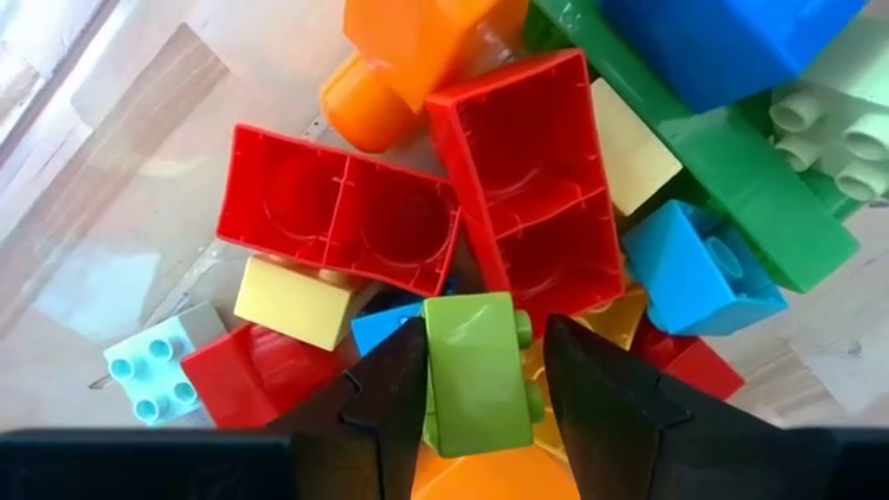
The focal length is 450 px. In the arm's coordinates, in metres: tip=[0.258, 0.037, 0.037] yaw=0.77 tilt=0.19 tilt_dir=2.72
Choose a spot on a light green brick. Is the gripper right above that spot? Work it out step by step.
Light green brick: at (479, 367)
Going straight down, the gripper lands at: (489, 333)
Error right in the picture ≈ -0.002 m
Error up in the picture ≈ -0.002 m
Picture right, in the arm's axes = (cos(yaw), sin(yaw)) = (cos(0.77), sin(0.77)) = (0.718, 0.696)
Picture up, in the arm's axes = (-sin(yaw), cos(yaw)) = (-0.696, 0.718)
Move = error right × picture right + error up × picture up = -0.002 × (0.718, 0.696) + (-0.002) × (-0.696, 0.718) = (0.000, -0.003) m
New position = tip + move = (0.258, 0.037) + (0.000, -0.003) = (0.258, 0.034) m
Distance to move = √(0.000² + (-0.003)²) = 0.003 m
Lined up (within 0.02 m)? 0.003 < 0.02, so yes
